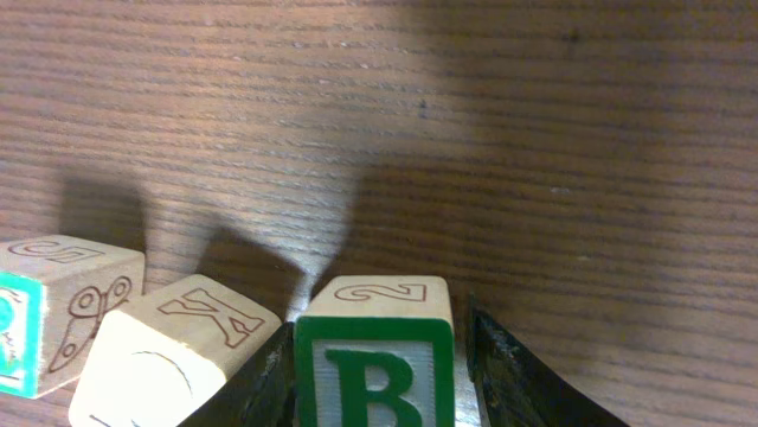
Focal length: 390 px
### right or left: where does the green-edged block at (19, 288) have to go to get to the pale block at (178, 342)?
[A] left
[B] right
[B] right

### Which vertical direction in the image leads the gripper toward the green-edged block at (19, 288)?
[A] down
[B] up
[B] up

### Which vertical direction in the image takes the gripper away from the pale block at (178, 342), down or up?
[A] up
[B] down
[B] down

